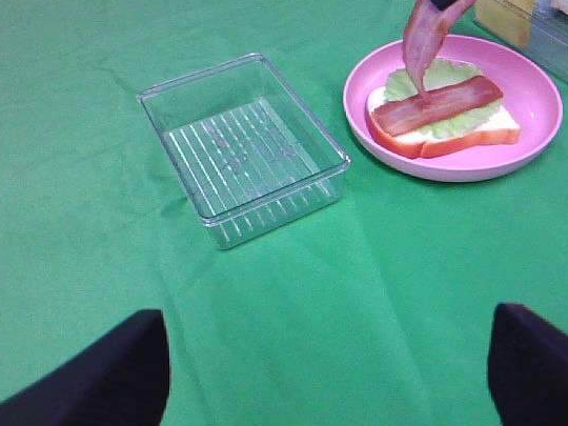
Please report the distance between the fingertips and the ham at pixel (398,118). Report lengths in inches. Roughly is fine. around 16in
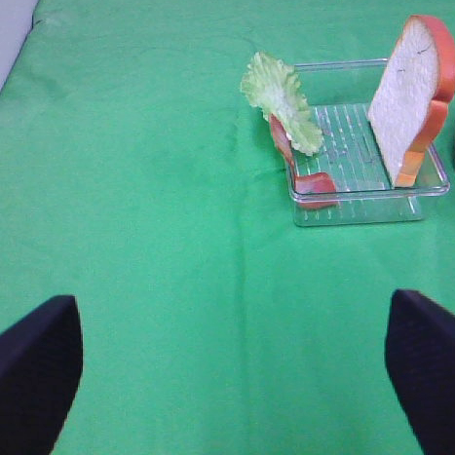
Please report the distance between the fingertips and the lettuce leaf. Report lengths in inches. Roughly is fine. around 15in
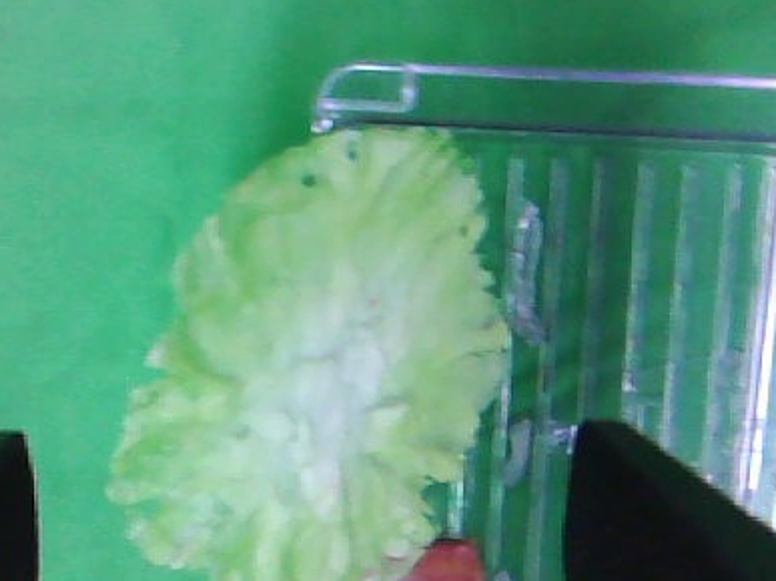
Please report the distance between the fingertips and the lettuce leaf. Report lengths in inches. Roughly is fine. around 4in
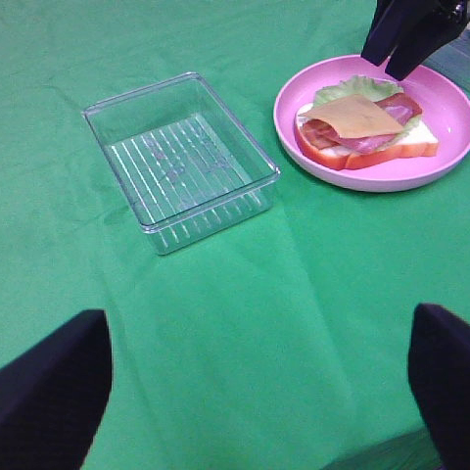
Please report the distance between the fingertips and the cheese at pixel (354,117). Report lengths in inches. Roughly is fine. around 17in
